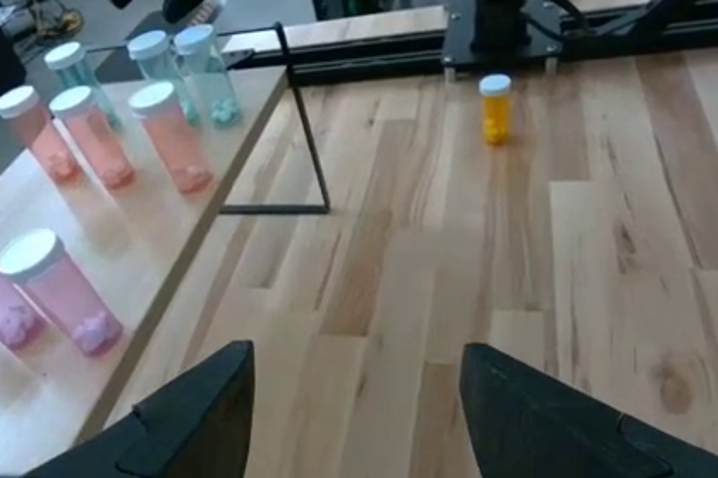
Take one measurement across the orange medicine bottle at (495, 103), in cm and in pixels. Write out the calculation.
Physical size: about 6.2 cm
Edge pixels: (495, 74), (495, 143)
Size in pixels = 143 - 74 = 69 px
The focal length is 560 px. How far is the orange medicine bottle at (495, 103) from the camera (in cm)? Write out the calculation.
Depth = focal length * physical size / size in pixels = 560 * 6.2 / 69 = 50.3 cm
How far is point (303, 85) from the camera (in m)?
0.698
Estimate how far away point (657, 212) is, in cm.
42.7
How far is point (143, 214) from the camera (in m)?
0.326
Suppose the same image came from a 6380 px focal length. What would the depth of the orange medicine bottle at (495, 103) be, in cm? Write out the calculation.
Depth = focal length * physical size / size in pixels = 6380 * 6.2 / 69 = 573.3 cm
